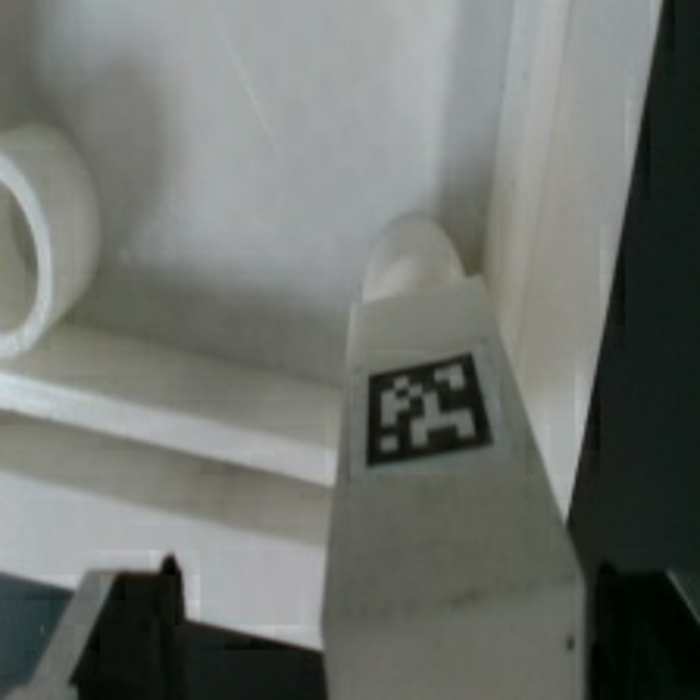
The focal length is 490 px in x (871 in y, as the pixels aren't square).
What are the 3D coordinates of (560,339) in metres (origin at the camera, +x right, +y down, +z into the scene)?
(0.054, -0.001, 0.130)

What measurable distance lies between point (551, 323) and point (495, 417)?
2.24 inches

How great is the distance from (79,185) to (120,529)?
0.193ft

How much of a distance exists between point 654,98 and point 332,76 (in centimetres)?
9.5

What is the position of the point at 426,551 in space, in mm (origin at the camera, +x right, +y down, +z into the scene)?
(10, 16, 66)

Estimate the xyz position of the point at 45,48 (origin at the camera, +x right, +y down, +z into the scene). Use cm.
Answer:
(-9.1, -4.9, 14.5)

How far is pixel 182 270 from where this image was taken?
156 mm

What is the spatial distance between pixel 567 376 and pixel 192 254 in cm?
11.2

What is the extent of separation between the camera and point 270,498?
0.15m

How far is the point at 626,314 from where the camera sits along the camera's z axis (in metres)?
0.16

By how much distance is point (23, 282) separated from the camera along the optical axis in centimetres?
15.0

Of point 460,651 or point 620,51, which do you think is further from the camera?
point 620,51

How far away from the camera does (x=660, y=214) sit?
0.15 m

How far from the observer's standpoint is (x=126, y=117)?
0.485ft

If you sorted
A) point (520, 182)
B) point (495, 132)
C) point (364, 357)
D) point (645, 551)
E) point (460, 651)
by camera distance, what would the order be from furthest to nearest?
1. point (645, 551)
2. point (495, 132)
3. point (520, 182)
4. point (364, 357)
5. point (460, 651)

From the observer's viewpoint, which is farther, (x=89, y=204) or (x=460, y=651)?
(x=89, y=204)

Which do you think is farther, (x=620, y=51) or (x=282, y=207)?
(x=282, y=207)

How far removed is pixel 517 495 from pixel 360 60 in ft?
0.32

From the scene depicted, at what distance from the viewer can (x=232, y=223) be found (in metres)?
0.15

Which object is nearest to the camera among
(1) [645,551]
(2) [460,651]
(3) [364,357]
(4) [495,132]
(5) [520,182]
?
(2) [460,651]

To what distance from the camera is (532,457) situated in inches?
2.87

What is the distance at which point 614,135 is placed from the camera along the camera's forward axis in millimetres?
119

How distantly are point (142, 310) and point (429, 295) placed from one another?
9.7 cm
